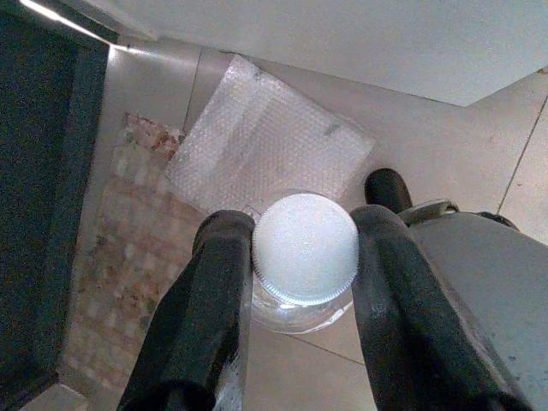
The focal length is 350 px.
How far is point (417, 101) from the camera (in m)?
0.585
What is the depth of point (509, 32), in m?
0.305
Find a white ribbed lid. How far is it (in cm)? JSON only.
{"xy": [305, 235], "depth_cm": 8.8}
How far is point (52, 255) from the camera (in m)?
0.789
